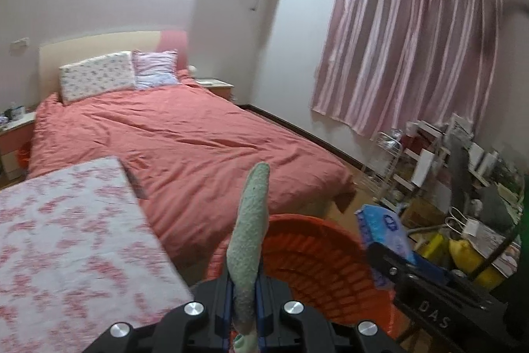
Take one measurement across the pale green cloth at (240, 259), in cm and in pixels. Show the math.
Real span ~ 1.5 cm
Endpoints: (225, 258), (260, 261)
Span in pixels = sqrt((260 - 225)**2 + (261 - 258)**2) = 35 px
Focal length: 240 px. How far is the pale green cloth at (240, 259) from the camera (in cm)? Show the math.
Depth = focal length * real span / span in pixels = 240 * 1.5 / 35 = 10.3 cm
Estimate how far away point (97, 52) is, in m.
1.463
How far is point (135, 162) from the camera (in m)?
0.885
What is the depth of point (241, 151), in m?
1.074
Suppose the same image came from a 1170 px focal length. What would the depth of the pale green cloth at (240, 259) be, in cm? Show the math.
Depth = focal length * real span / span in pixels = 1170 * 1.5 / 35 = 50.1 cm
